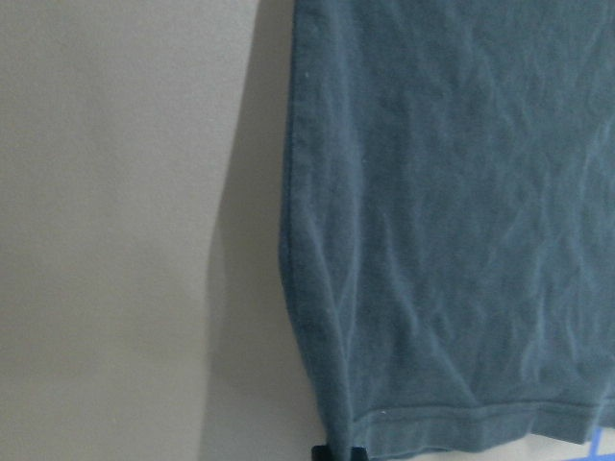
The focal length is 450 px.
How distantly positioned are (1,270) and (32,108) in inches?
1.85

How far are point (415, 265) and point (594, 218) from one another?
0.452 ft

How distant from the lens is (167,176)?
146 mm

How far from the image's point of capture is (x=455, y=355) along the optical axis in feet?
0.717

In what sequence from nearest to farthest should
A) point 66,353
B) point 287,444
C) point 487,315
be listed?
point 66,353 < point 287,444 < point 487,315

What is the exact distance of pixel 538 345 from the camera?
0.248 m

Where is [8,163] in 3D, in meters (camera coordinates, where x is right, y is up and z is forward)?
(-0.084, 0.019, 0.125)

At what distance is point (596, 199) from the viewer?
0.859ft

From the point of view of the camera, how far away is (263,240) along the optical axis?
16.4 centimetres

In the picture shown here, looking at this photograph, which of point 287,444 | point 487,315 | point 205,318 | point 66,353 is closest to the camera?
point 66,353

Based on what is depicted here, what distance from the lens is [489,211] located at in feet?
0.721

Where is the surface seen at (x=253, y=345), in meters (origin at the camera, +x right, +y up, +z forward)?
(-0.020, -0.042, 0.167)

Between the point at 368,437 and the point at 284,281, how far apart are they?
90 mm

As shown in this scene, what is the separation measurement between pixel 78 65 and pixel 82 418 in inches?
4.25

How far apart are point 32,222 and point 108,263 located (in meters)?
0.024

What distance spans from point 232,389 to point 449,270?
11.3cm

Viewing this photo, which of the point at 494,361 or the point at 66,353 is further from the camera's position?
the point at 494,361

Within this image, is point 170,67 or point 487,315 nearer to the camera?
point 170,67

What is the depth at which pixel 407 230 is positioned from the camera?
196 millimetres

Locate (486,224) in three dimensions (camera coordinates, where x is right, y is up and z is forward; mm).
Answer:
(88, 4, 220)

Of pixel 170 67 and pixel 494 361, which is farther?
pixel 494 361

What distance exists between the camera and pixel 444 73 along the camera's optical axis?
0.642 feet

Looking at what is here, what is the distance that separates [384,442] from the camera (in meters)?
0.204
